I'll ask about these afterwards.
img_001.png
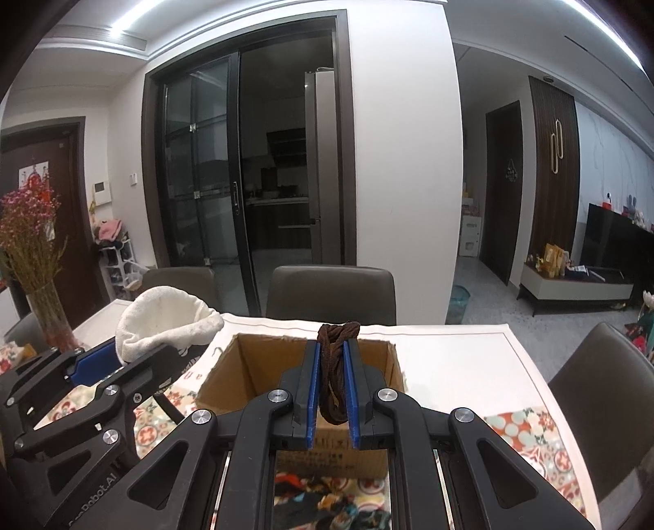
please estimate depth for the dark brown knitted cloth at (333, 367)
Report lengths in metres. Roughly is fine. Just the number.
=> 0.1
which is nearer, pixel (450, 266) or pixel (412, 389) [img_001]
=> pixel (412, 389)
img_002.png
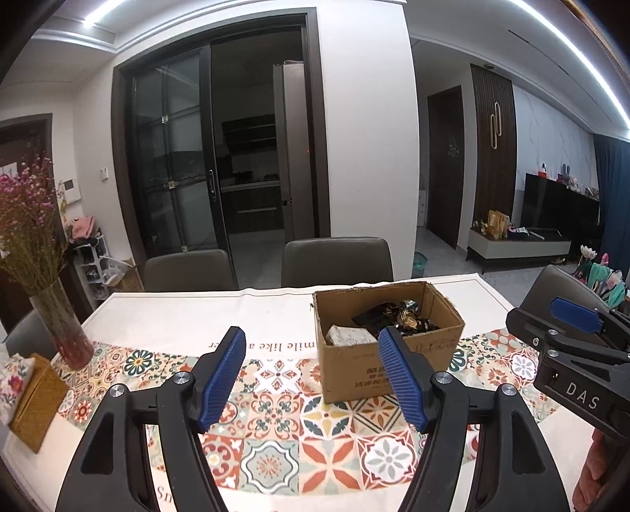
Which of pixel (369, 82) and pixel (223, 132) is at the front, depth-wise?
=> pixel (369, 82)
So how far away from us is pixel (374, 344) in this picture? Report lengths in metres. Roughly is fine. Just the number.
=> 0.3
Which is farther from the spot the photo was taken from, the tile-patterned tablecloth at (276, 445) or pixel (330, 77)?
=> pixel (330, 77)
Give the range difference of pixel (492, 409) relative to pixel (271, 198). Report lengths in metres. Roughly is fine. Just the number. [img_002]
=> -3.2
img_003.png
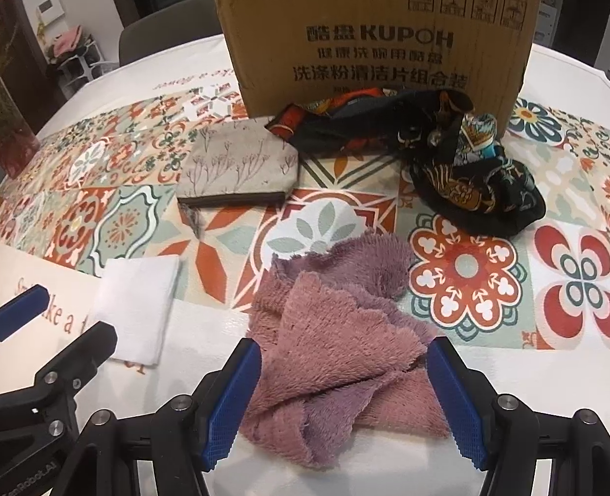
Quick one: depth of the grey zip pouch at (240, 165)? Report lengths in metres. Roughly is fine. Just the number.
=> 0.2
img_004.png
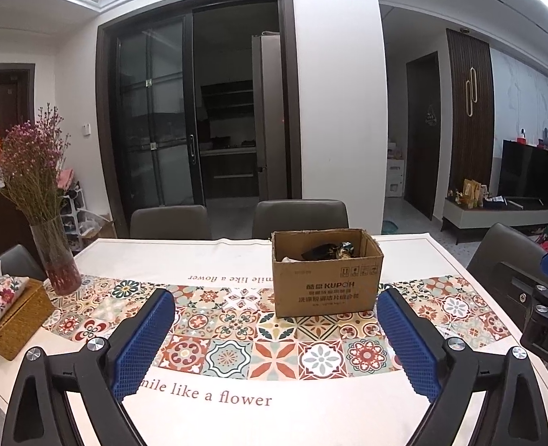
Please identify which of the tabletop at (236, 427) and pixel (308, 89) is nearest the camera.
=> tabletop at (236, 427)
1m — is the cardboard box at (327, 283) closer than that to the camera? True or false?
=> True
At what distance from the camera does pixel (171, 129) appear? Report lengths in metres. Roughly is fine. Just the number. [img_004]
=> 1.7
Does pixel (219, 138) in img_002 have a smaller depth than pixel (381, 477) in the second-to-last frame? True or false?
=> False
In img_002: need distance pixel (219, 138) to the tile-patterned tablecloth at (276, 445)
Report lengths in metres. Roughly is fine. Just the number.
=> 3.7
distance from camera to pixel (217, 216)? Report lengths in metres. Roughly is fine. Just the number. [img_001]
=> 1.6
